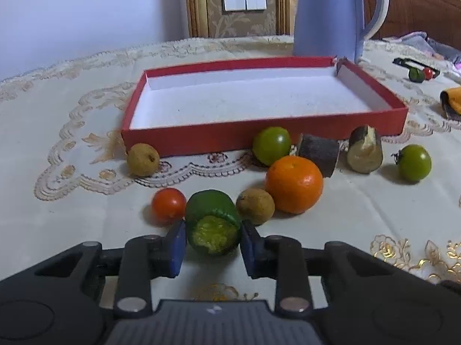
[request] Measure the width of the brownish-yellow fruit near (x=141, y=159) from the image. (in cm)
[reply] 3.0 centimetres
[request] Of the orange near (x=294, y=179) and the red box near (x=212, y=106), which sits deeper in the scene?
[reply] the red box
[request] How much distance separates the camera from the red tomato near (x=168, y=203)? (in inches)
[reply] 7.5 inches
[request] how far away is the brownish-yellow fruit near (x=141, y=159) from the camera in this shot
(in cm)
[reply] 23.5 centimetres
